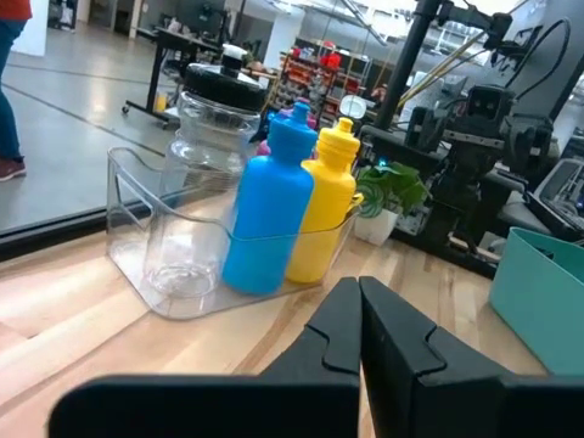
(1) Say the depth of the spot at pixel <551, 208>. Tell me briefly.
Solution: Relative to the camera, the spot at pixel <551, 208> sits at a depth of 41.1 inches.
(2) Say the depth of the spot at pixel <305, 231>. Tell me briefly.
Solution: Relative to the camera, the spot at pixel <305, 231> sits at a depth of 16.9 inches.
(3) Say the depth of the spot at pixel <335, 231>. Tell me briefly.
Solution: Relative to the camera, the spot at pixel <335, 231> sits at a depth of 17.8 inches.
